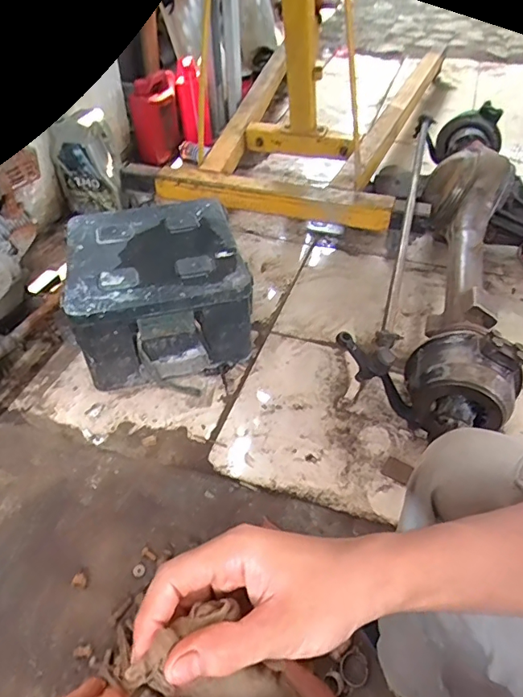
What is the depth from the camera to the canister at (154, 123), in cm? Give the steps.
Edges: (152, 73), (163, 166)
Real span across the line of sight ≈ 33.7 cm
Span in the image = √((163 - 152)² + (166 - 73)²) = 94 px
Focal length ≈ 490 px
Distance = focal length · real span / span in the image = 490 · 33.7 / 94 = 175.7 cm
